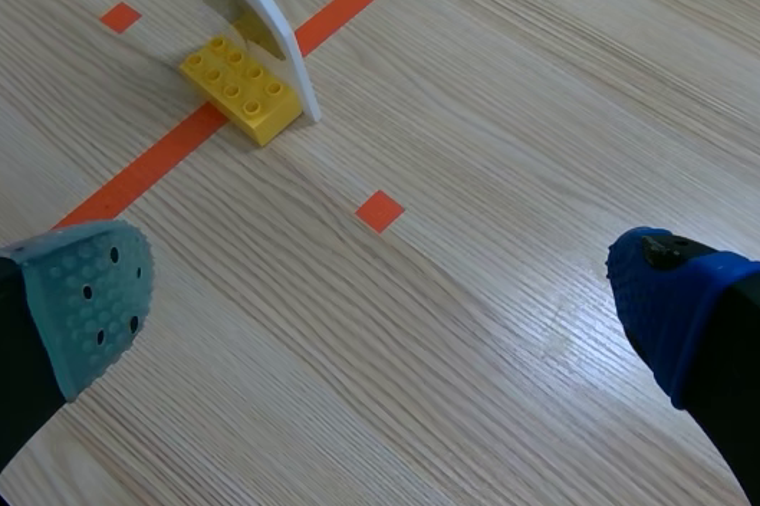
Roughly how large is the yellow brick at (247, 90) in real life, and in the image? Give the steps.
Actual span ≈ 6.6 cm
Edge pixels: (204, 47), (284, 127)
Span in pixels = √((284 − 204)² + (127 − 47)²) = 113 px
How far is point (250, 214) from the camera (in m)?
0.302
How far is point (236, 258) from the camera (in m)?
0.291
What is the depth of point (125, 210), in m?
0.298
